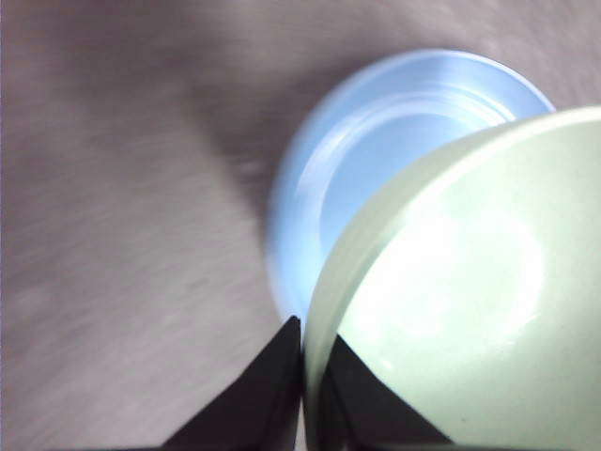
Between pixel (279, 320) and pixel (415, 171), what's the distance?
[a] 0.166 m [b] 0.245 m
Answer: [a]
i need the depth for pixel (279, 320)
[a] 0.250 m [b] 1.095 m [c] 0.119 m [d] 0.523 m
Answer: [a]
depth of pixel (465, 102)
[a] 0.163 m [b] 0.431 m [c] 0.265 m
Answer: [c]
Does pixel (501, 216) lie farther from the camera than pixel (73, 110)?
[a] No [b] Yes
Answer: [a]
